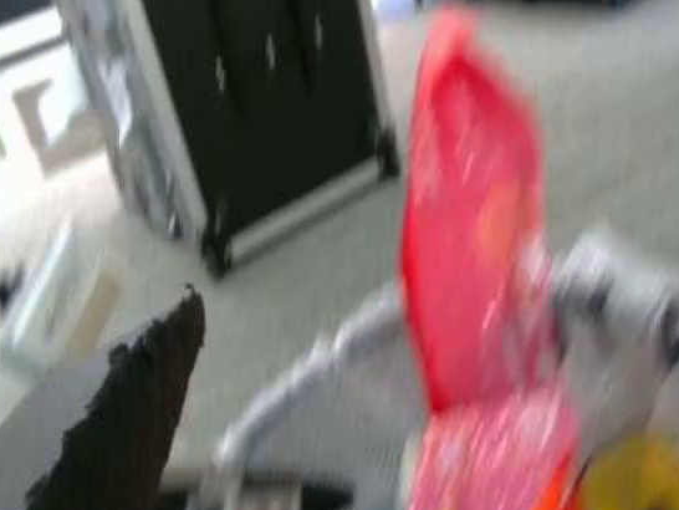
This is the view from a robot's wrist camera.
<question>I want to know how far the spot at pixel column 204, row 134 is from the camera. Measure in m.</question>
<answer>Around 1.24 m</answer>
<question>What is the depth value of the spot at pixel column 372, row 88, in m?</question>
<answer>Around 1.36 m</answer>
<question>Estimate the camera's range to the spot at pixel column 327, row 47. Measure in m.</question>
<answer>Around 1.29 m</answer>
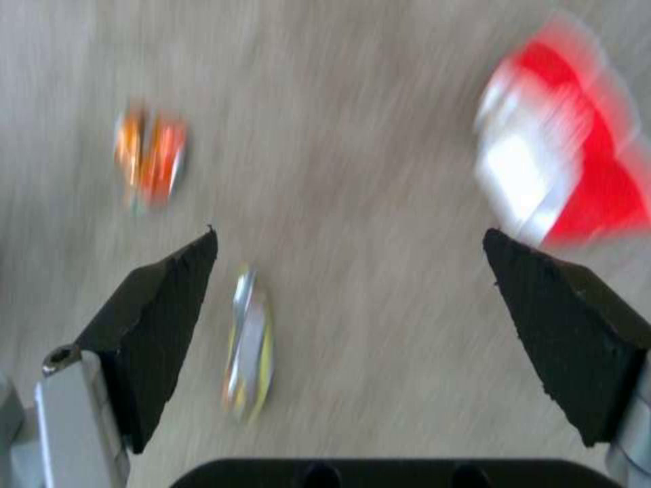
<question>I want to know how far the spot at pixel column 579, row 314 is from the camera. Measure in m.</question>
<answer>Around 0.08 m</answer>
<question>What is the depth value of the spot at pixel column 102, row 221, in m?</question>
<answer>Around 0.37 m</answer>
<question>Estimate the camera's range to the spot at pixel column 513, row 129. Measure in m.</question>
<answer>Around 0.26 m</answer>
